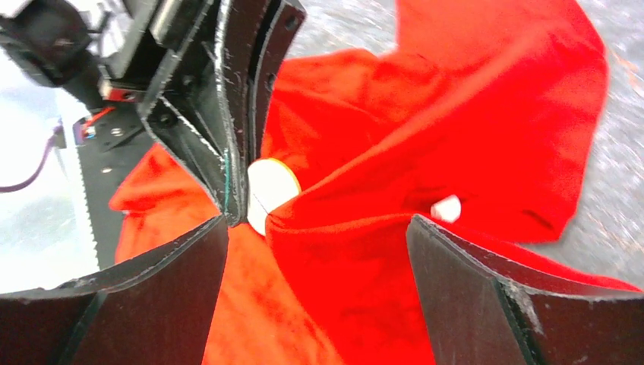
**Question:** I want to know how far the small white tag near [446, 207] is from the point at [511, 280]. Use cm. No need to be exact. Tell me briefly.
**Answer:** The small white tag near [446, 207] and the point at [511, 280] are 18 centimetres apart.

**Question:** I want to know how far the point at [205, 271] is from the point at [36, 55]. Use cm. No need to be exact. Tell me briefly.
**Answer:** The point at [205, 271] and the point at [36, 55] are 39 centimetres apart.

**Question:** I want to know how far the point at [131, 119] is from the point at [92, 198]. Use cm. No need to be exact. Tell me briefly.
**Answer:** The point at [131, 119] and the point at [92, 198] are 11 centimetres apart.

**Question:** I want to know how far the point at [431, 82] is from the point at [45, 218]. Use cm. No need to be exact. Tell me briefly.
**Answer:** The point at [431, 82] and the point at [45, 218] are 47 centimetres apart.

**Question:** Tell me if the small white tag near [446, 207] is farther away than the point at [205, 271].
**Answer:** yes

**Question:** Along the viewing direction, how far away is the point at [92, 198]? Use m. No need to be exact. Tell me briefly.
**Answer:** In this image, the depth of the point at [92, 198] is roughly 0.39 metres.

